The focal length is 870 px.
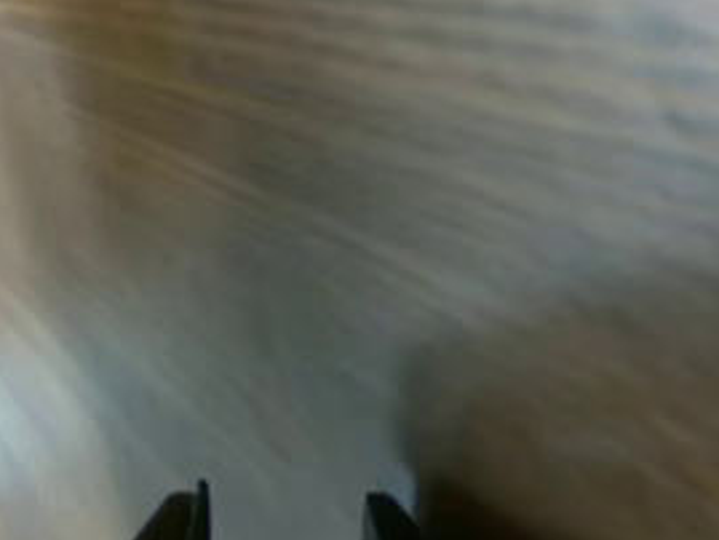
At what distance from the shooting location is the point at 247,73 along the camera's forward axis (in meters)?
0.102

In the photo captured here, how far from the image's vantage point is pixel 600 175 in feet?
0.213

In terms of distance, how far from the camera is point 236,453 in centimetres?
13.2

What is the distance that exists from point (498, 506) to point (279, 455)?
4.3 cm

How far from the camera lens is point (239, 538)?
139 millimetres

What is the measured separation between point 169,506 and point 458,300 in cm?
3.5

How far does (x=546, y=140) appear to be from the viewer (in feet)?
0.224

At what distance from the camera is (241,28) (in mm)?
101

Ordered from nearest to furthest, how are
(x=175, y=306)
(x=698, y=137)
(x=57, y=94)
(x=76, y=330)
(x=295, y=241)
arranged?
(x=698, y=137) → (x=295, y=241) → (x=175, y=306) → (x=57, y=94) → (x=76, y=330)

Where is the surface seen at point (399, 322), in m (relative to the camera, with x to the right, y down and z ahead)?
(0.004, 0.005, 0.090)

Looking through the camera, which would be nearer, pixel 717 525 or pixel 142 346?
pixel 717 525

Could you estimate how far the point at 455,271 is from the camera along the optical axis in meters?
0.081

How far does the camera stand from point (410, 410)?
0.092m

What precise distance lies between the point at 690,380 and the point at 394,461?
4.1 centimetres

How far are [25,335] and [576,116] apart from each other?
0.203 m

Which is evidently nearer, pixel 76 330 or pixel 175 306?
pixel 175 306

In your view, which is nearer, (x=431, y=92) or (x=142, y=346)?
(x=431, y=92)

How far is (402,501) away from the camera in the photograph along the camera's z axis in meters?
0.097

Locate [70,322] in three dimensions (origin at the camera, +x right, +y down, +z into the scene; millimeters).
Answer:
(-65, 12, 192)

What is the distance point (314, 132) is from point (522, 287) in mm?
32

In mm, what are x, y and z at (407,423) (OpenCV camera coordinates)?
(5, 16, 93)

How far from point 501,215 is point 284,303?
4.1 centimetres

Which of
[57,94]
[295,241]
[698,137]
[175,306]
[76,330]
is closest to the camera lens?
[698,137]
